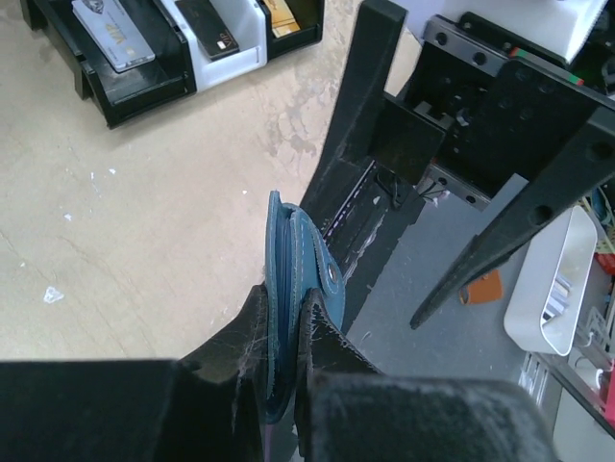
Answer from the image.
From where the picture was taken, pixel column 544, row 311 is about 26.7 inches away.
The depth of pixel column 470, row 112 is 7.6 inches.
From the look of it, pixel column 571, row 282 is 30.9 inches from the camera.
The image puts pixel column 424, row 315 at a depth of 7.5 inches.
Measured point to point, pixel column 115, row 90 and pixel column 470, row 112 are 16.8 inches apart.
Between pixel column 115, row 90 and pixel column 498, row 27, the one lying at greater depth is pixel column 115, row 90.
